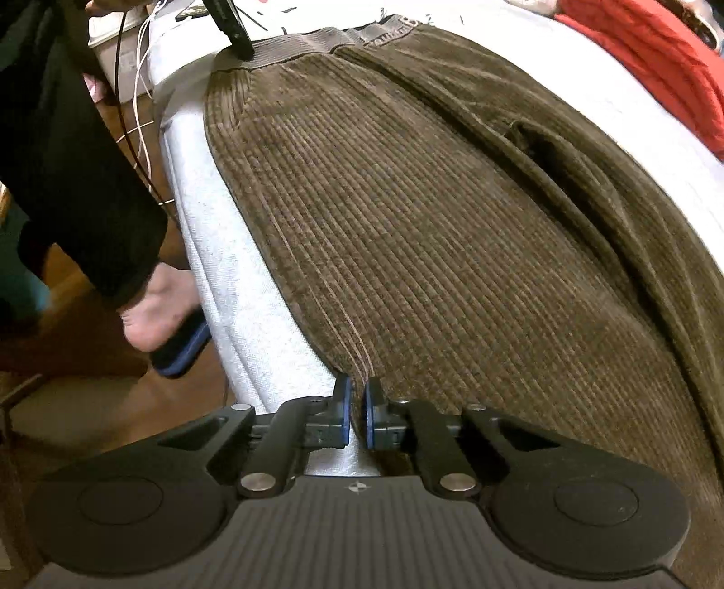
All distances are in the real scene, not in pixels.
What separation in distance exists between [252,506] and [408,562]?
2.8 cm

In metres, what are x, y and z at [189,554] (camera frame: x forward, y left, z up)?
(0.036, 0.026, -0.037)

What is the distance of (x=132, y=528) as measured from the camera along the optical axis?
3.7 centimetres

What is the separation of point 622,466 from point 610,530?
0.022 metres

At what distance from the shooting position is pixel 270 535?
0.142 feet

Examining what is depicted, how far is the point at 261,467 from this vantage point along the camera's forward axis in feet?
0.200

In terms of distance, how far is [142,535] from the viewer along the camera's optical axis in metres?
0.036

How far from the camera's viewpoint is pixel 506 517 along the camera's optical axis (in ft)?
0.151

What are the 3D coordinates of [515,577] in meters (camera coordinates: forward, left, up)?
(0.033, -0.022, -0.038)

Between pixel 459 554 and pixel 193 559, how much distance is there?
1.56 inches

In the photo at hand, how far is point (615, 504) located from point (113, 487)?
0.313ft

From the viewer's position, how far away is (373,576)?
0.036m

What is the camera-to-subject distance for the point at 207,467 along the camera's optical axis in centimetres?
5.9

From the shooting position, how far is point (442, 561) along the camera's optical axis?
0.039 metres

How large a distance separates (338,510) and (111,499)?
43 mm

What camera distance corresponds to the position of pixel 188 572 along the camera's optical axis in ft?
0.105

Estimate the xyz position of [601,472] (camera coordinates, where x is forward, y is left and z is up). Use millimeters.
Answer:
(52, -50, -35)
